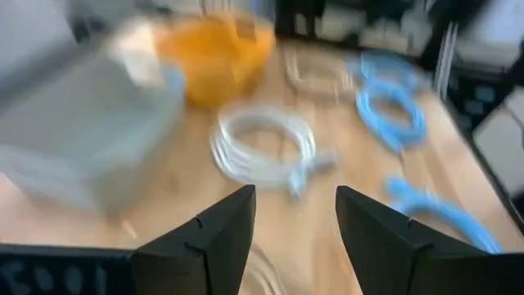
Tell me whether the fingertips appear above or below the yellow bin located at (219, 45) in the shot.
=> below
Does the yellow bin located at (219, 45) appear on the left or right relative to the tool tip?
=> left
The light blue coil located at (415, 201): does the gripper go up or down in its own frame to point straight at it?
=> down
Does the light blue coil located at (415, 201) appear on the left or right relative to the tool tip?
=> right
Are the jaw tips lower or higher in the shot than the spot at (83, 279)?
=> higher
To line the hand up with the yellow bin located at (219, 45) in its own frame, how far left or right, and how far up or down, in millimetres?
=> left 83 / up 68
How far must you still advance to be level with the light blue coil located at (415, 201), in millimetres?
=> 151
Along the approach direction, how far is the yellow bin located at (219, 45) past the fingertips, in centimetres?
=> 35.4
